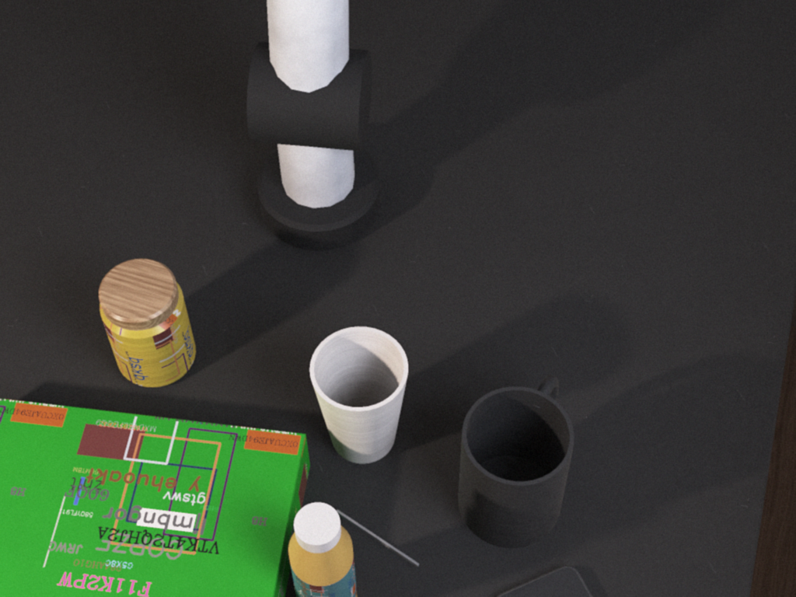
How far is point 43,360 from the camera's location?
1.122m

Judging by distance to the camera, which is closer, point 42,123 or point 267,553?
point 267,553

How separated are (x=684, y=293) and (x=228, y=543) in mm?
435

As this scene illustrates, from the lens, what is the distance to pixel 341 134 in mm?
1065

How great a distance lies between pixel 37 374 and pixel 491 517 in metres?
0.388

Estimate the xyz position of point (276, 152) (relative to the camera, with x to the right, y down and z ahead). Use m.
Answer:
(-0.105, -0.125, 1.195)

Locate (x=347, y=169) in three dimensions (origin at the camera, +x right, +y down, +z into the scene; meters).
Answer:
(-0.041, -0.107, 1.144)

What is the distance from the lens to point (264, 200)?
1.168 m

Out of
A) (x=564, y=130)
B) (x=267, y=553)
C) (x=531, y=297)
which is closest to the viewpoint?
(x=267, y=553)

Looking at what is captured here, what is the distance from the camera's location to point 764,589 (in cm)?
187.1

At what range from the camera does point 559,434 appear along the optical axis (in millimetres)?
995

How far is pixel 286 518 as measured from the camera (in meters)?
0.985

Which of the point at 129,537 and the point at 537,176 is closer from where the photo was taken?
the point at 129,537

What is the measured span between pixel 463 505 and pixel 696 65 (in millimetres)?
513

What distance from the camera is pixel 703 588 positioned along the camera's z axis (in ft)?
3.308

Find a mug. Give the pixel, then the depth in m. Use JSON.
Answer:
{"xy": [514, 452], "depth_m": 1.059}

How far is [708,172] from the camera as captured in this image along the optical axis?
1223 mm

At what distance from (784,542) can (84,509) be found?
3.944 feet
